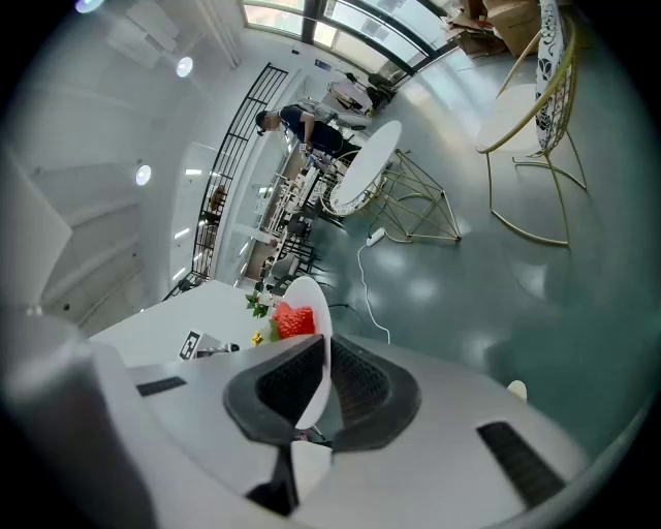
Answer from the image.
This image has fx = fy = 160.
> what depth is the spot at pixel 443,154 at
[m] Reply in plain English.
About 1.0 meters from the camera.
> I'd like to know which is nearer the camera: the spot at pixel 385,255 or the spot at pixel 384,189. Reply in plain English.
That would be the spot at pixel 385,255.
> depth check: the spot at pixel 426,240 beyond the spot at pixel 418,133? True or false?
False
